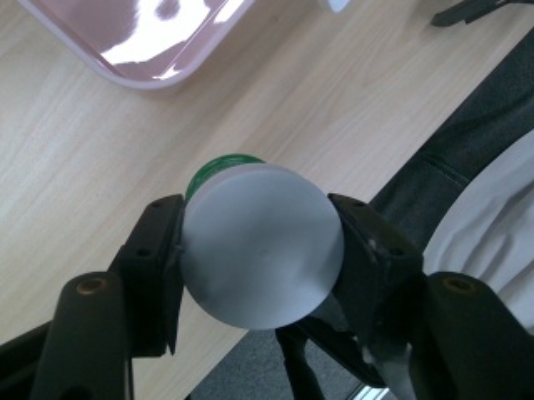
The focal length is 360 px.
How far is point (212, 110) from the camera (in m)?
0.255
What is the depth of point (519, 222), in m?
0.337
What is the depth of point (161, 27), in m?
0.237
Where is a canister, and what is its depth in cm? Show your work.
Position in the image: (259, 254)
Edge pixels: (181, 235), (343, 251)
Size in the image = sqrt((343 - 181)^2 + (251 - 235)^2) = 163 px
True size ≈ 3.9 cm
Distance from the camera = focal length * true size / size in the image = 360 * 3.9 / 163 = 8.6 cm
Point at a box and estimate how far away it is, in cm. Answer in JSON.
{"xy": [141, 42], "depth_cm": 23.7}
